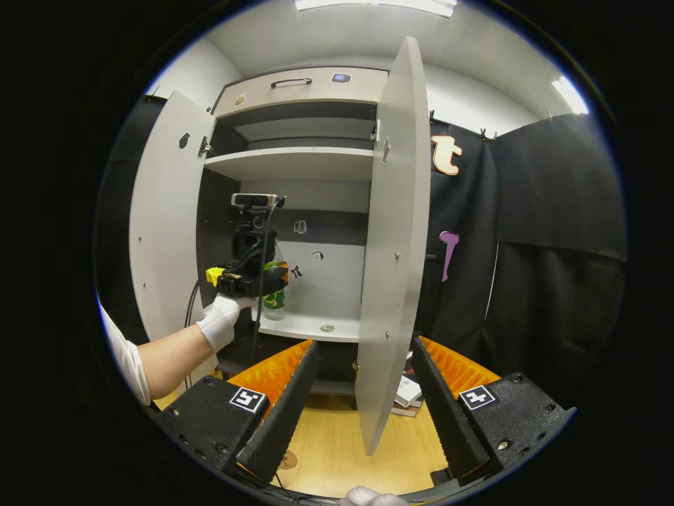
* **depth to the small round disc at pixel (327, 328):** 50.2 cm
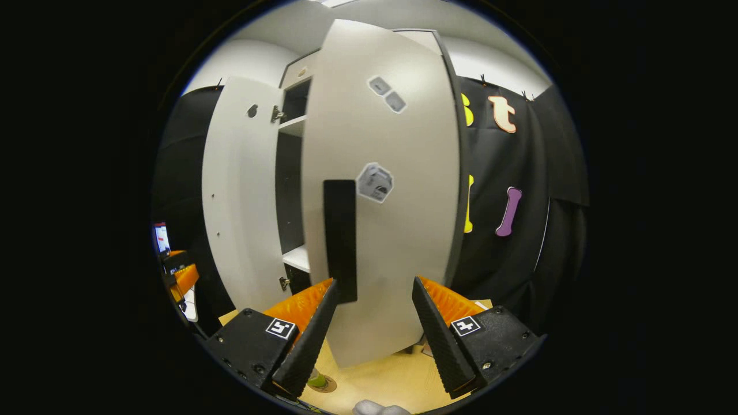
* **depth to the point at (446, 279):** 32.4 cm
